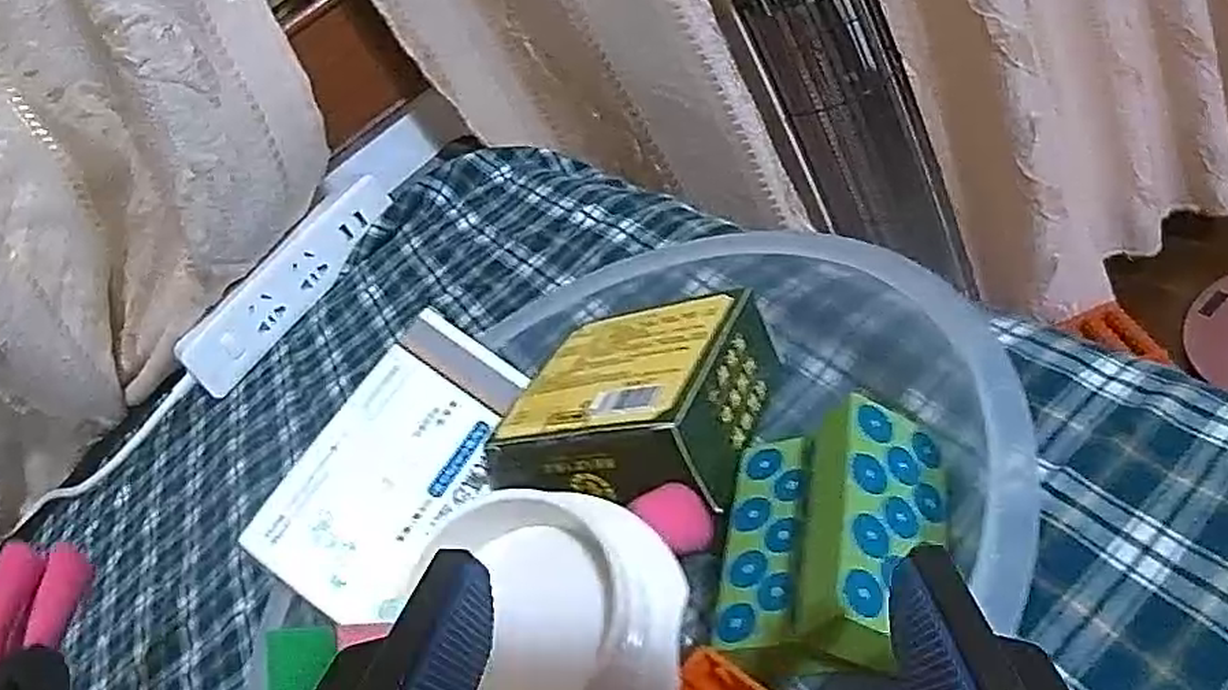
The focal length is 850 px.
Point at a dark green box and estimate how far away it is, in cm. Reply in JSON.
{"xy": [649, 397], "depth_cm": 21.1}
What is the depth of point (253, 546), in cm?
22.3
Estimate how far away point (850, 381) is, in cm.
24.4
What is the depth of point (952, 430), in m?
0.207
